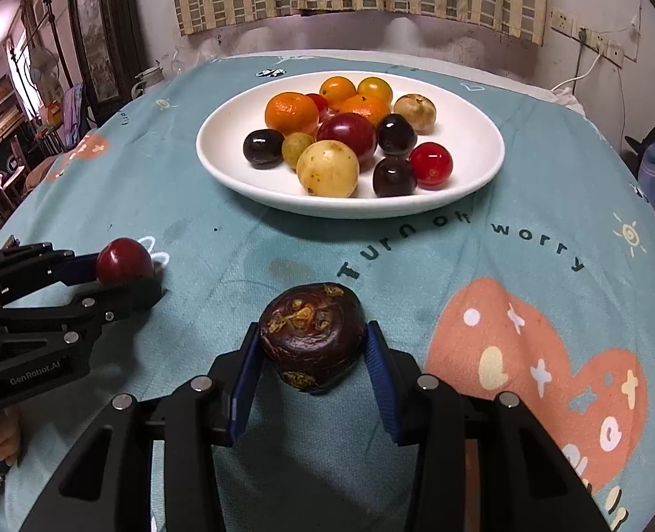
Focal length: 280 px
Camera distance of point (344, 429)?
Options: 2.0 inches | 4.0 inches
4.0 inches
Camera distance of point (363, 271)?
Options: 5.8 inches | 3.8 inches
5.8 inches
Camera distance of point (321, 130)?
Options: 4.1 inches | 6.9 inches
6.9 inches
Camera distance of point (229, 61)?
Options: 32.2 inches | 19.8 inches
19.8 inches
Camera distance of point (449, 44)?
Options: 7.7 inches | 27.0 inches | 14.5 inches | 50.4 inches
27.0 inches
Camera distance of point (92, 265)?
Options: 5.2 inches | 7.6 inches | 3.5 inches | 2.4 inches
5.2 inches
